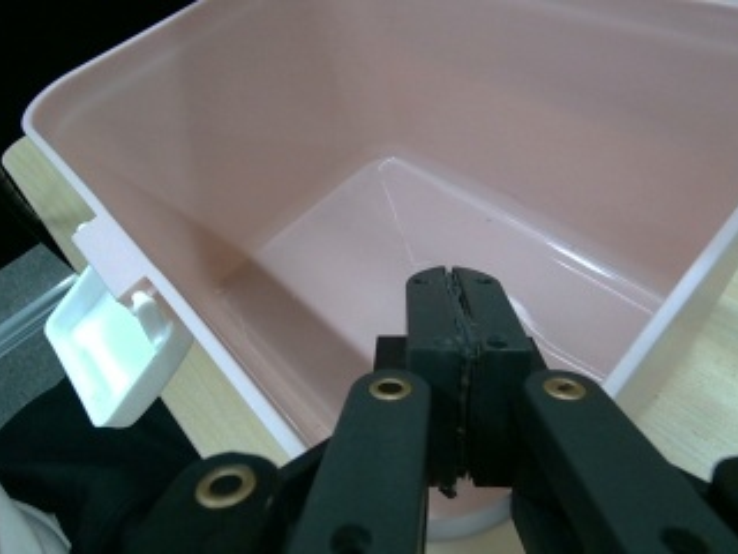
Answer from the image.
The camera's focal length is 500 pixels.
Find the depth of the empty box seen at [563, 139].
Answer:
The camera sees the empty box seen at [563, 139] at a depth of 20.4 centimeters.
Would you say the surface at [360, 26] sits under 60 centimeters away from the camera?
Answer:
yes
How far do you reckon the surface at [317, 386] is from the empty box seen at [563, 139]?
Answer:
Straight-line distance, the surface at [317, 386] to the empty box seen at [563, 139]: 15.4 centimeters.
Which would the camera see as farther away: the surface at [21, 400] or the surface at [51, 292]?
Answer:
Between the surface at [21, 400] and the surface at [51, 292], the one lying at greater depth is the surface at [51, 292].
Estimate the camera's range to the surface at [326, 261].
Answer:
The surface at [326, 261] appears at a camera distance of 27.9 centimeters.
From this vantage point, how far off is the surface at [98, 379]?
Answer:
The depth of the surface at [98, 379] is 13.3 centimeters.
